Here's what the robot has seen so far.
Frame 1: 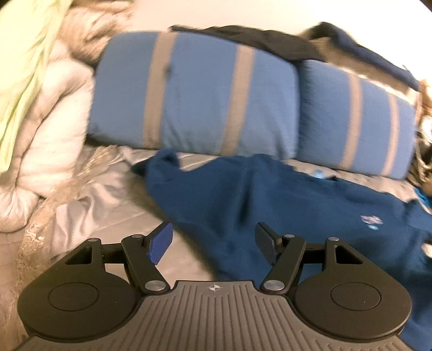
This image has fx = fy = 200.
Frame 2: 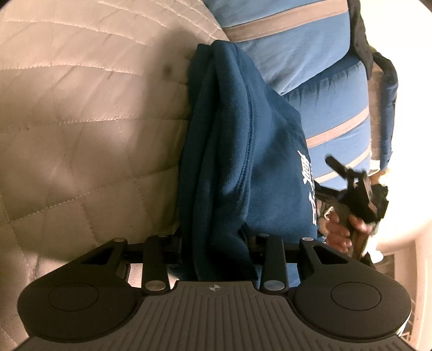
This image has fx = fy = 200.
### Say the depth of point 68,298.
4.4 centimetres.

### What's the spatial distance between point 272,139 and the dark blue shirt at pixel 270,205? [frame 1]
21.8 centimetres.

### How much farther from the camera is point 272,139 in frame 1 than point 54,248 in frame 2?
43.4 centimetres.

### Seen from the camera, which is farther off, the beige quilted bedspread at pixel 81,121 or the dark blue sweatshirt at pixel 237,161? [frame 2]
The dark blue sweatshirt.

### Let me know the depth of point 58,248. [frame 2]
7.3 centimetres.

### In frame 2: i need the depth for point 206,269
11.3 centimetres.

